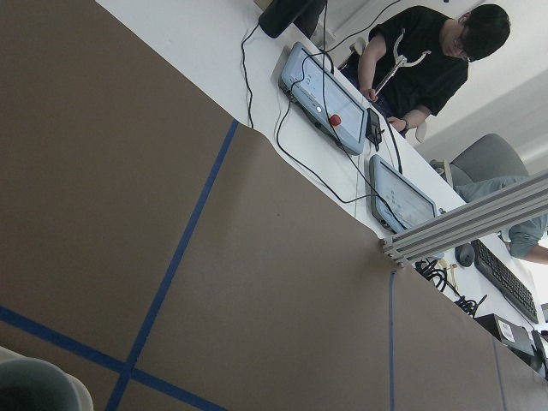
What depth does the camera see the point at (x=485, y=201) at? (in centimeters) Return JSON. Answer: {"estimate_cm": 63.7}
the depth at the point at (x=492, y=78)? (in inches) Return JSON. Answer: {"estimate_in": 95.6}
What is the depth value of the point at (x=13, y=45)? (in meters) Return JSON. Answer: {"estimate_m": 0.422}
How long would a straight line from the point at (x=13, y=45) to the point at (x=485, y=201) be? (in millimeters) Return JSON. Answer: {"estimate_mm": 673}
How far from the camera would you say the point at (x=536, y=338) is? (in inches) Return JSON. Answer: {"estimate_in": 51.4}
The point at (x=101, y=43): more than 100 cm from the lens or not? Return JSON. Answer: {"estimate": false}
